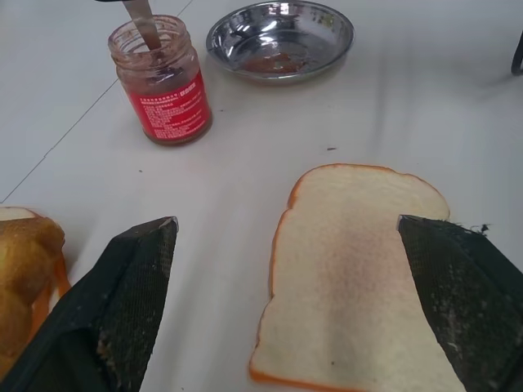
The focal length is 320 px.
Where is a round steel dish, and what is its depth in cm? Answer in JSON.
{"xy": [280, 38], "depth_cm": 33.5}
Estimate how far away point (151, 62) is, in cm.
19.7
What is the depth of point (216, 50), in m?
0.304
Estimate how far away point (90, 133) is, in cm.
27.3
